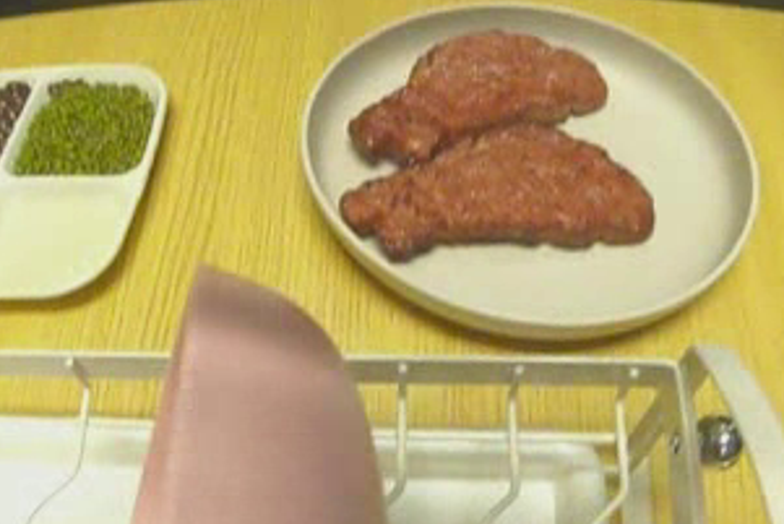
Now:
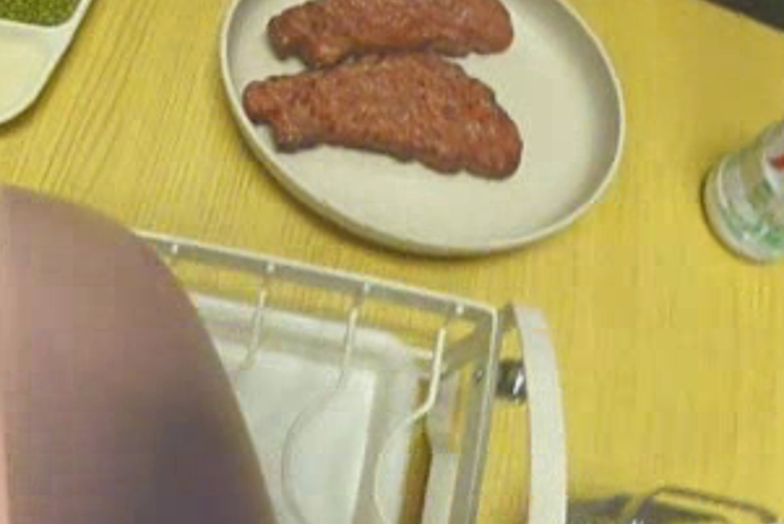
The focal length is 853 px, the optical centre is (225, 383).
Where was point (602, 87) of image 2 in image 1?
[715, 118]
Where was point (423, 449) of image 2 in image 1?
out of view
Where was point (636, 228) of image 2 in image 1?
out of view
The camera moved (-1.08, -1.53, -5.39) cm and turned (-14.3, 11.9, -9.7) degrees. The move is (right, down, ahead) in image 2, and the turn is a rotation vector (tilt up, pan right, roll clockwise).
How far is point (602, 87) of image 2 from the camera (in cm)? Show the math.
Same point in image 1: (715, 118)
Lens distortion: too large to triangulate
Depth by eye: about 38.0 cm
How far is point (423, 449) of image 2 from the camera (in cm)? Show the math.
Same point in image 1: out of view, so can't triangulate
Depth by eye: about 34.3 cm
